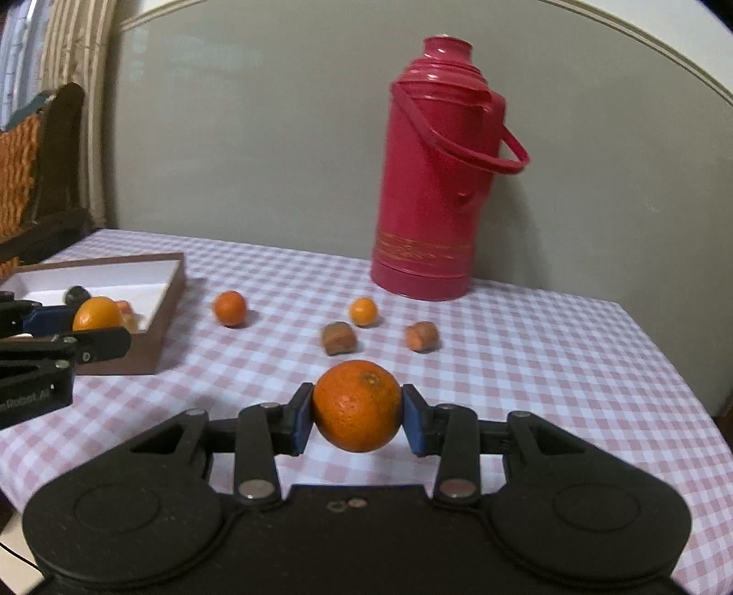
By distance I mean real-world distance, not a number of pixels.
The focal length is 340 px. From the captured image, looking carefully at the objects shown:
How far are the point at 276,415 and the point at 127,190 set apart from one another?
2.795 ft

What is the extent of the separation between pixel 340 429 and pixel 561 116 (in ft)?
1.944

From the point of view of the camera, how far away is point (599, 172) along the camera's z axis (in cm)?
44.9

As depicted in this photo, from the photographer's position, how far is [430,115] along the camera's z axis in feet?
1.169

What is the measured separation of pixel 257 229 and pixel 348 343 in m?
0.410

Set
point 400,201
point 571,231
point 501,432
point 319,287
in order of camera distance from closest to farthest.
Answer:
point 501,432 → point 400,201 → point 319,287 → point 571,231

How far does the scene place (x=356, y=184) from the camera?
1.848ft

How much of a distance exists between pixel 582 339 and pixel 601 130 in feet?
1.207

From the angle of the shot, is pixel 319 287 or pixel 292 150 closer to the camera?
pixel 319 287

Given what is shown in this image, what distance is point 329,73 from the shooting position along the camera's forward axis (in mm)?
483

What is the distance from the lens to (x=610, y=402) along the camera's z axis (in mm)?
281

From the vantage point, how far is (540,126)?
44.7cm

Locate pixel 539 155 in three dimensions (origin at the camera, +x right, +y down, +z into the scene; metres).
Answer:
(0.302, -0.257, 0.469)

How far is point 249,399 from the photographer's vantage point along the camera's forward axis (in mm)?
267

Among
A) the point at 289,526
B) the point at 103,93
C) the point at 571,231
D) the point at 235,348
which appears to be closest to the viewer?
the point at 289,526

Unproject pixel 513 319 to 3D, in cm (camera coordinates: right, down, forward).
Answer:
(21.2, 1.4, 43.4)

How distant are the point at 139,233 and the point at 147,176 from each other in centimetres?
13.6

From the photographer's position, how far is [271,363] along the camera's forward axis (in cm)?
31.2

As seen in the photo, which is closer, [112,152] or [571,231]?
[571,231]

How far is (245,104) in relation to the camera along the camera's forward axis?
532 mm

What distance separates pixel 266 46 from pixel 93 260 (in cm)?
47.7

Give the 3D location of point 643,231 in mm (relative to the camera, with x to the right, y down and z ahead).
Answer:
(541, -148, 463)

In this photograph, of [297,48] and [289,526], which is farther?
[297,48]
